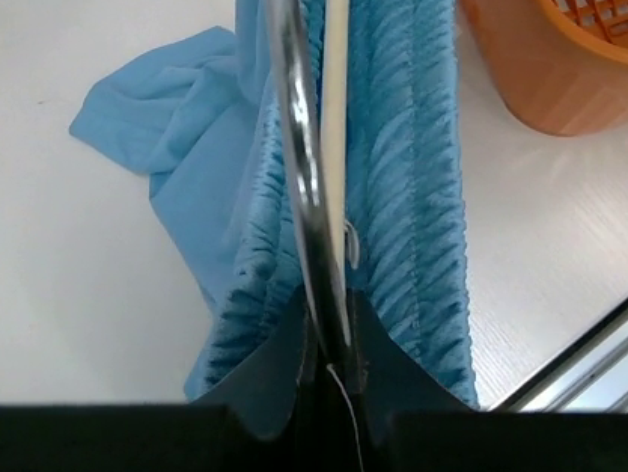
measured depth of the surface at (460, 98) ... 0.48 m
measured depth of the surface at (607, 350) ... 0.43 m
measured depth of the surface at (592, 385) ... 0.43 m
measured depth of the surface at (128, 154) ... 0.49 m
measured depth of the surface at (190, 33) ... 0.51 m
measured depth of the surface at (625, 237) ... 0.45 m
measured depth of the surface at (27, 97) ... 0.52 m
